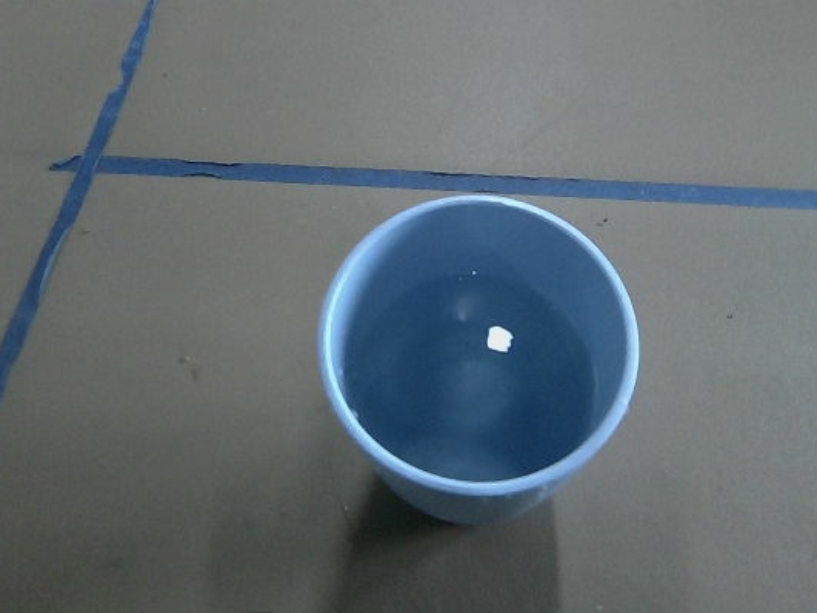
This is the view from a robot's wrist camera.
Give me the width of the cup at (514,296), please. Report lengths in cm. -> 7.8 cm
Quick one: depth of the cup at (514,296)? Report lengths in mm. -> 223 mm
